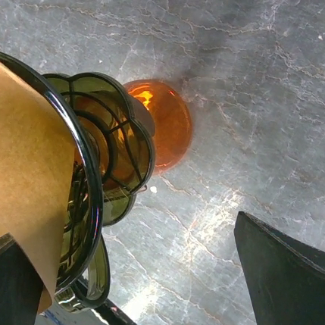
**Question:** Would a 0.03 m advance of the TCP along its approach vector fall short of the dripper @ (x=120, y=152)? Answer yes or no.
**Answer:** Yes

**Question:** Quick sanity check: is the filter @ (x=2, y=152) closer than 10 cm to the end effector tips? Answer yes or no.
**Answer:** Yes

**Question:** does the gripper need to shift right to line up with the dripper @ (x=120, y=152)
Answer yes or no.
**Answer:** No

